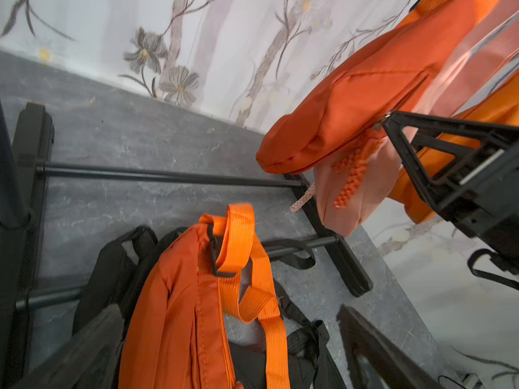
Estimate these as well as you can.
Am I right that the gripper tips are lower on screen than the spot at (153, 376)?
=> No.
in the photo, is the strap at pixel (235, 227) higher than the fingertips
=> Yes.
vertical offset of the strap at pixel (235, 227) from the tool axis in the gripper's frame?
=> 8 centimeters down.
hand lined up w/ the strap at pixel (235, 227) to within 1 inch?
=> No.
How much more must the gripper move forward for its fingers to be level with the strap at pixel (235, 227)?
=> 17 centimeters.
